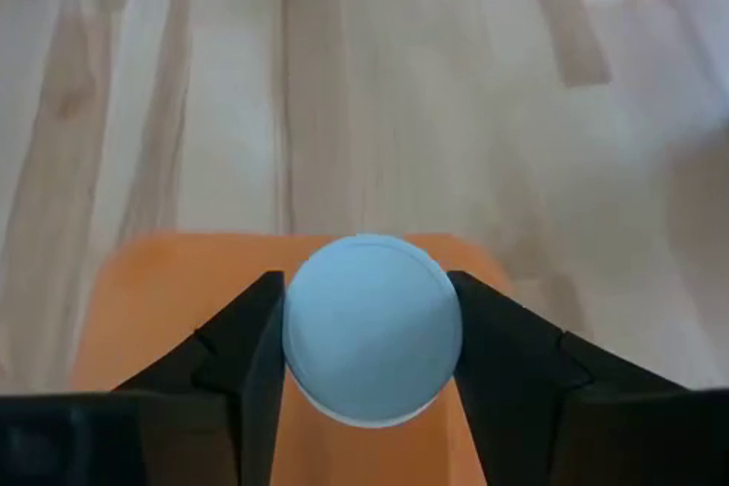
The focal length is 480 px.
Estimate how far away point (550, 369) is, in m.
0.064
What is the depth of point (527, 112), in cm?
23.8
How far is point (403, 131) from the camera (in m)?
0.240
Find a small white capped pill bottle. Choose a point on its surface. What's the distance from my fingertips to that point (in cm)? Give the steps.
Where the fingertips would meet: at (376, 299), depth ≈ 10.9 cm
Small white capped pill bottle: at (371, 329), depth ≈ 9.2 cm
Forward = object depth − fingertip depth = 9.2 − 10.9 = -1.7 cm
Right of the fingertips ≈ -0.3 cm
Down from the fingertips ≈ 0.3 cm
Total distance = √(forward² + right² + down²) = √((-1.7)² + (-0.3)² + 0.3²) = 1.8 cm
